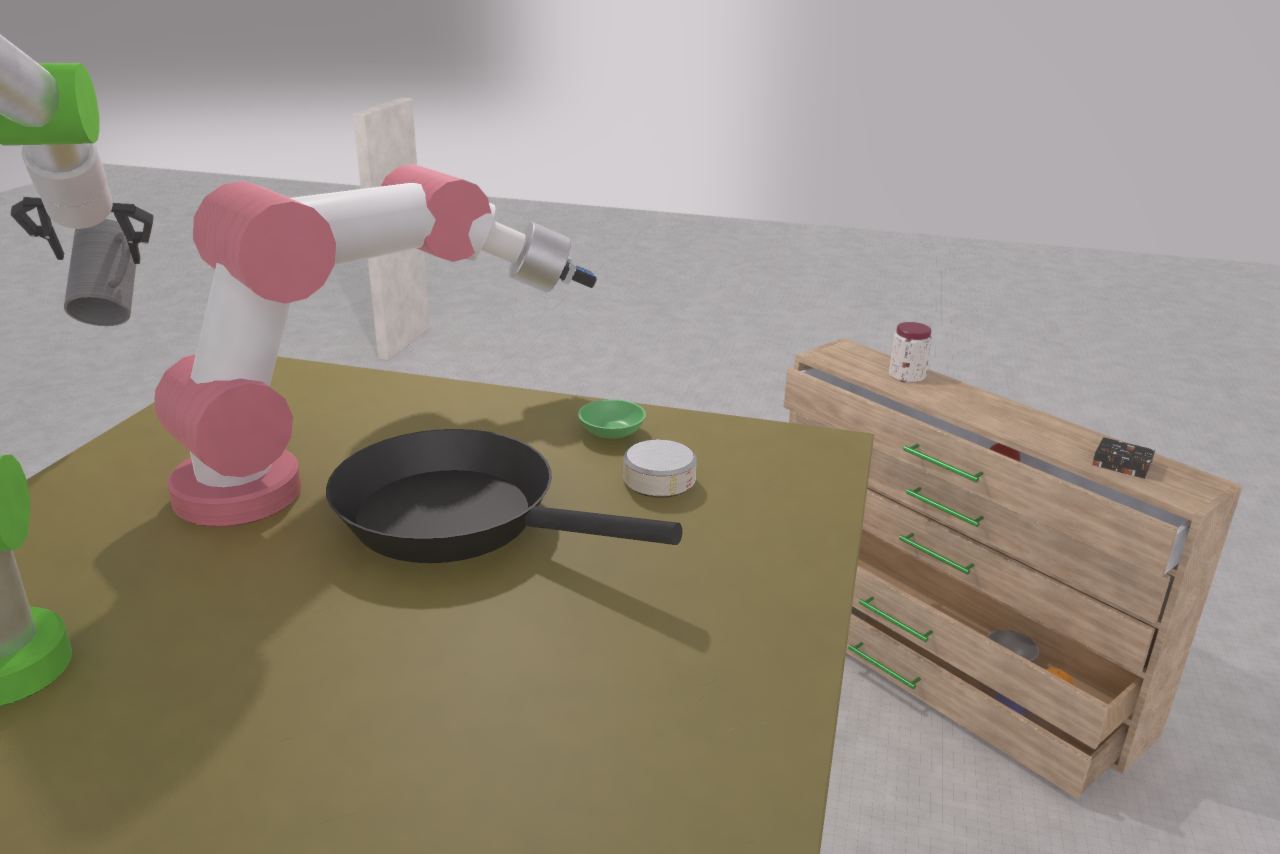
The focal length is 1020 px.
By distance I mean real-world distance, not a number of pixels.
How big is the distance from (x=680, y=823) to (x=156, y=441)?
2.821ft

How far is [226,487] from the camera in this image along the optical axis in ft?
3.606

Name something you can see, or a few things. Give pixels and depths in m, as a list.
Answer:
- pan [460,497]: 1.150 m
- can [659,468]: 1.155 m

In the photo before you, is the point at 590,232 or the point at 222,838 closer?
the point at 222,838

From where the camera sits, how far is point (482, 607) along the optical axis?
3.198 ft

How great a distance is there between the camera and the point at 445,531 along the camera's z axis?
108.6 centimetres

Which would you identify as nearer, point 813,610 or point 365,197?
point 813,610

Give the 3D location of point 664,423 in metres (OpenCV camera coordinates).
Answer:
(0.032, -0.005, 1.338)

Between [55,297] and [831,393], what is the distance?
3543mm

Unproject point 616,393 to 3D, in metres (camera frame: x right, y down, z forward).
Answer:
(-0.081, -0.115, 3.504)

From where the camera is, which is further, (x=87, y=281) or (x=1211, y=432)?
(x=1211, y=432)

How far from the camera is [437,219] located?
4.173 feet

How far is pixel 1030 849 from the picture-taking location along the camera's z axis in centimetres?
180.5

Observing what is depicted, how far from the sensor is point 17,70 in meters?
0.896

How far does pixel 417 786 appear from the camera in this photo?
773 mm

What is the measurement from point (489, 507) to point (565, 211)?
4.714 metres

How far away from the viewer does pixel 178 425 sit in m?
1.064

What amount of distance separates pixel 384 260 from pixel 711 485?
8.767 feet
